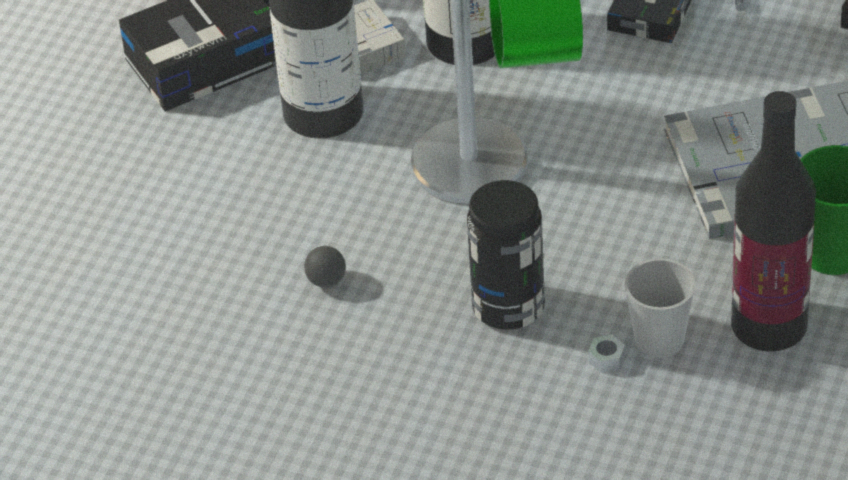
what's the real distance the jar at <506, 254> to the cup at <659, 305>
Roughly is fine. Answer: The 3D distance between the jar at <506, 254> and the cup at <659, 305> comes to 17 cm.
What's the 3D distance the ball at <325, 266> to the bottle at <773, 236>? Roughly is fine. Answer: In the real scene, the ball at <325, 266> and the bottle at <773, 236> are separated by 47 cm, point to point.
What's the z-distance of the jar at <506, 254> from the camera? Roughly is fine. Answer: Measured from the camera, the jar at <506, 254> is 278 cm away.
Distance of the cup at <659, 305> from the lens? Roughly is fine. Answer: The cup at <659, 305> lies at roughly 285 cm from the camera.
